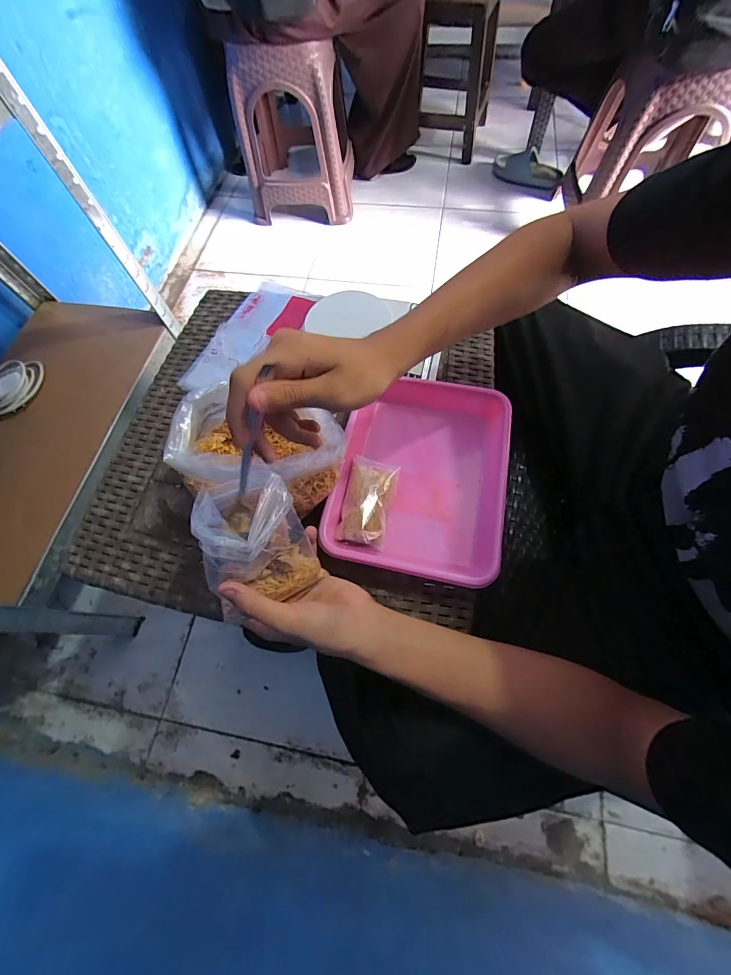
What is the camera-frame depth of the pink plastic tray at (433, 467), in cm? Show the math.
Edges: (416, 378), (416, 577)
True span across the line of sight ≈ 22.0 cm
Span in pixels = 577 − 378 = 199 px
Focal length ≈ 380 px
Depth = focal length × true span / span in pixels = 380 × 22.0 / 199 = 42.0 cm
